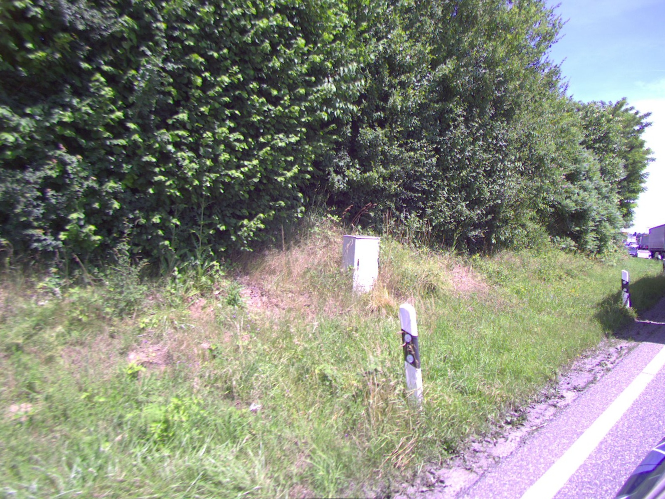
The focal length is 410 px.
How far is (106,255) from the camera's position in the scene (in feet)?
16.7

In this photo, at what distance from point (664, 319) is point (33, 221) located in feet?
36.8

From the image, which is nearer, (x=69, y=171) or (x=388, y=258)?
(x=69, y=171)

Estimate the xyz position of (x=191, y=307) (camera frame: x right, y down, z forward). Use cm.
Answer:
(-174, 68, 512)

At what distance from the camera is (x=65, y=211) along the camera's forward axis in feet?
14.6

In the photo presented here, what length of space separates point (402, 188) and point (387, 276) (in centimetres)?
297

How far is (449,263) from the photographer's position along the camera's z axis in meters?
9.65

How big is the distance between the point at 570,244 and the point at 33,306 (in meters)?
20.2

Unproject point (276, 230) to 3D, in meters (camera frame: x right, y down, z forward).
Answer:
(-1.01, -0.33, 7.50)

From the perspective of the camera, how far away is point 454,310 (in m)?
7.16

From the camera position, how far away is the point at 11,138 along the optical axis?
3764mm

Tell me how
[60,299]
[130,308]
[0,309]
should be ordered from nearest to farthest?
1. [0,309]
2. [60,299]
3. [130,308]

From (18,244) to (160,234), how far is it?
149 centimetres

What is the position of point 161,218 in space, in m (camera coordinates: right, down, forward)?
(-2.13, -0.38, 5.13)

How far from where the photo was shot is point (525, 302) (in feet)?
30.8

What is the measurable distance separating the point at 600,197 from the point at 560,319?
1624cm

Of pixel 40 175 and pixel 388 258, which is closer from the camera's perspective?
pixel 40 175

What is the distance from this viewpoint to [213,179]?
5466 mm

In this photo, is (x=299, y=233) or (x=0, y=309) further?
(x=299, y=233)

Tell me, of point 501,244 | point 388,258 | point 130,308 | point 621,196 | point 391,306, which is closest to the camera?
point 130,308

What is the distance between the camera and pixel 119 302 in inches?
182

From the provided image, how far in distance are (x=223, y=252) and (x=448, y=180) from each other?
646cm

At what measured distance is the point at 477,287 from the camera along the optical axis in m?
9.45
